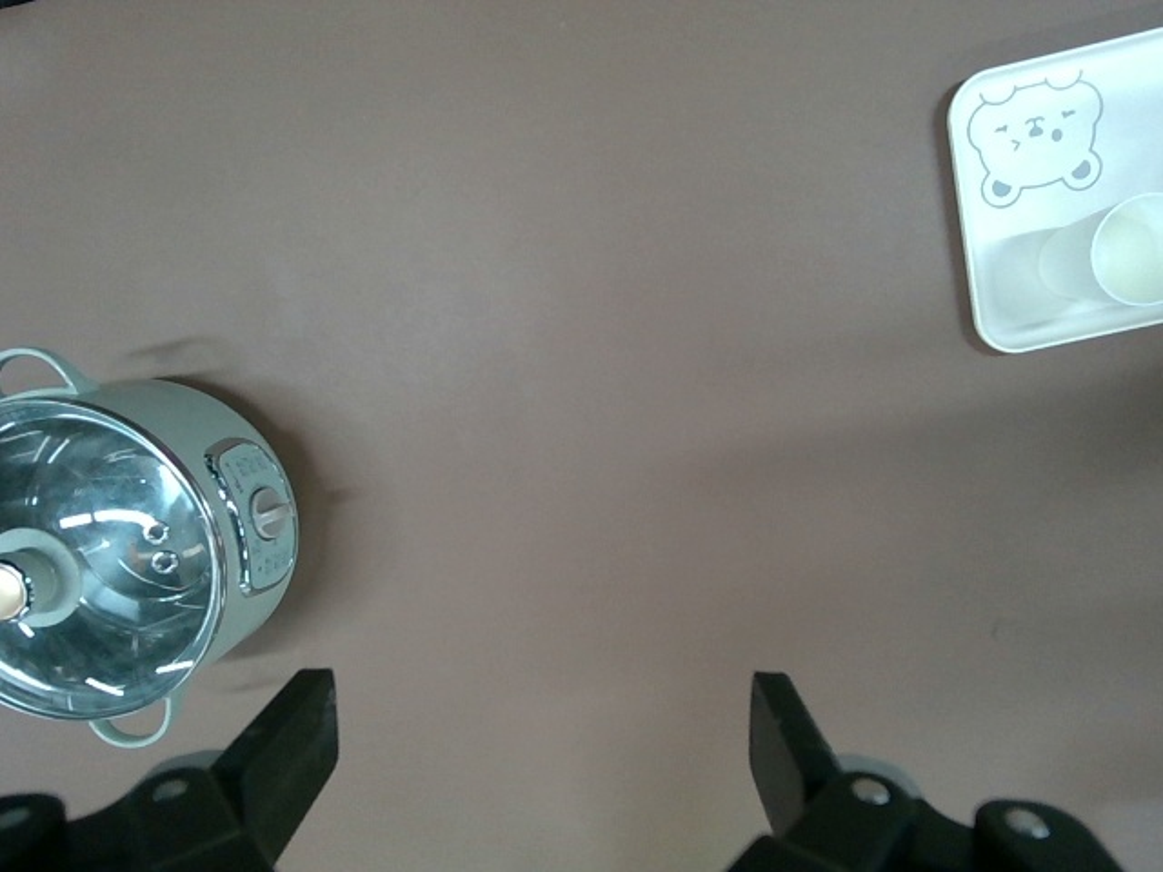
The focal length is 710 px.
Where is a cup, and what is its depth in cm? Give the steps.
Location: (1103, 258)
Opposite edges: (1100, 211), (1100, 300)
Span in the image = 300 − 211 = 89 px
True span ≈ 6.2 cm
Distance from the camera = focal length × true span ÷ span in the image = 710 × 6.2 ÷ 89 = 49.5 cm
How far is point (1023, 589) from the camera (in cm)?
61.1
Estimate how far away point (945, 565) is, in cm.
61.1
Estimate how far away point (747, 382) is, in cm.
59.4
